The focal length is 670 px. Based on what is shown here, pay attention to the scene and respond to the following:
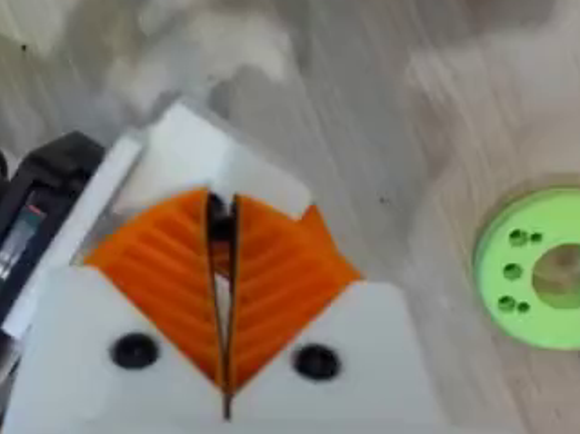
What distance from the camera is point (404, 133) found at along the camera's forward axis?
1.224 feet

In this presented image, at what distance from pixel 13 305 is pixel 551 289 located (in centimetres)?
30.3

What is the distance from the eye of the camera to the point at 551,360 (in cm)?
41.2

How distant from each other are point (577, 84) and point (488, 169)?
2.42 inches

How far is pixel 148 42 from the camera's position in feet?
1.183

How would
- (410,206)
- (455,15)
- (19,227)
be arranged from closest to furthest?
(19,227) < (455,15) < (410,206)

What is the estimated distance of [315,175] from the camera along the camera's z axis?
38.2 cm

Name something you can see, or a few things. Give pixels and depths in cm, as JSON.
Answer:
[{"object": "lime-green disc", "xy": [564, 267], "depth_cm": 39.1}]

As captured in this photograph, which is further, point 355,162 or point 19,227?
point 355,162

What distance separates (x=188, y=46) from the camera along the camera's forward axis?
14.21 inches

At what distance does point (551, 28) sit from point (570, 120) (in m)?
0.050

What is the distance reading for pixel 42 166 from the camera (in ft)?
0.605

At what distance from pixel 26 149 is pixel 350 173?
0.190 meters

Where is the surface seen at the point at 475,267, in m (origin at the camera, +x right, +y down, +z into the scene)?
(0.102, 0.028, 0.390)

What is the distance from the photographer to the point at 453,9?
1.160ft

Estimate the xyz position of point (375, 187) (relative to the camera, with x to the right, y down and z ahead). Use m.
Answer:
(0.047, -0.017, 0.382)

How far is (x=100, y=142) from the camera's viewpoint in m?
0.377

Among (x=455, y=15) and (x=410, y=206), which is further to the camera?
(x=410, y=206)
